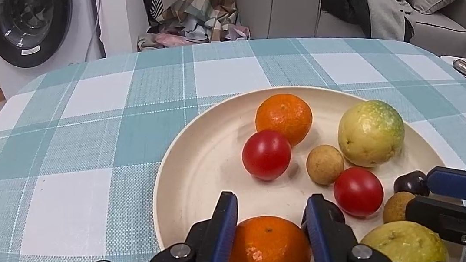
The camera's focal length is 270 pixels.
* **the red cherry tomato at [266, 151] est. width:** 29 mm
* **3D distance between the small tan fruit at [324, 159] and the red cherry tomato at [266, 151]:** 37 mm
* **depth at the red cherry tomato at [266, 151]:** 158 mm
